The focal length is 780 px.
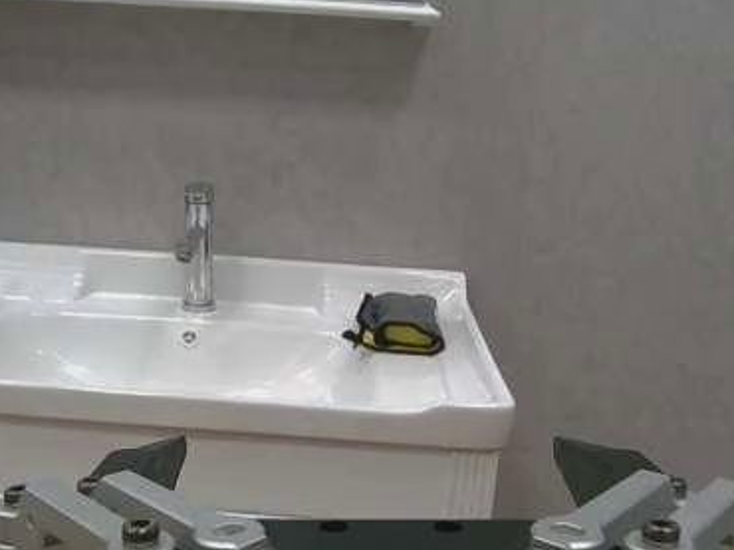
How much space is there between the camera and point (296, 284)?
1.173m

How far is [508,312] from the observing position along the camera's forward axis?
3.997 ft

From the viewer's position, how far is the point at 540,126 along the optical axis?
1.144m

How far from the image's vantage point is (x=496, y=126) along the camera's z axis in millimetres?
1143

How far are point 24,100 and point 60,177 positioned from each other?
12.3cm

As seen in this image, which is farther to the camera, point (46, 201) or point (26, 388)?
point (46, 201)

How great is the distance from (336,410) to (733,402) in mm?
803

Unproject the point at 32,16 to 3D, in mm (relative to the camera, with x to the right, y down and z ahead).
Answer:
(-484, -374, 1091)

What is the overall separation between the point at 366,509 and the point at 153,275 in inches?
21.66

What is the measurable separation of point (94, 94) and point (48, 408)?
554 mm

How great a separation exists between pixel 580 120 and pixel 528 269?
234 mm

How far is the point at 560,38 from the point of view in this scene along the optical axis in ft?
3.652

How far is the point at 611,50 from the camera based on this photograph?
1118mm

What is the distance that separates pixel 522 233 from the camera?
3.891ft

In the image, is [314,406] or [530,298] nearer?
[314,406]

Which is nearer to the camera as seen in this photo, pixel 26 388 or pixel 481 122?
pixel 26 388

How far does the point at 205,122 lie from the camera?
44.63 inches

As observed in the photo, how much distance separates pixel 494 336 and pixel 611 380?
0.205 m

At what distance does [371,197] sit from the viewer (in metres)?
1.168

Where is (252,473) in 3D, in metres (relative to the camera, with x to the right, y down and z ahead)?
(-0.115, 0.199, 0.772)

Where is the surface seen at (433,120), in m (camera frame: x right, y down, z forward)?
(0.096, -0.227, 1.140)
